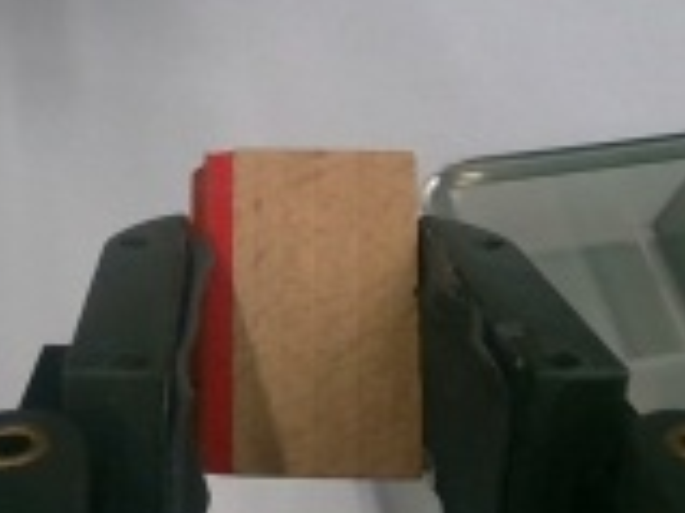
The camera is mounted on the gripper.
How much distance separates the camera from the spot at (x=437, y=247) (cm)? Looks like 9.1 cm.
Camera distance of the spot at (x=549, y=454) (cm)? Somewhere near 7.5 cm.
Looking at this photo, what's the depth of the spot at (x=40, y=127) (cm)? Roughly 23.6 cm.
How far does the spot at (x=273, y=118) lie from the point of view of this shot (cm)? Looks like 24.7 cm.
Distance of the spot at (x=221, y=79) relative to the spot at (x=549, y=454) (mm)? Somewhere around 193 mm.
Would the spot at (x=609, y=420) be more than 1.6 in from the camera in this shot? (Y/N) Y
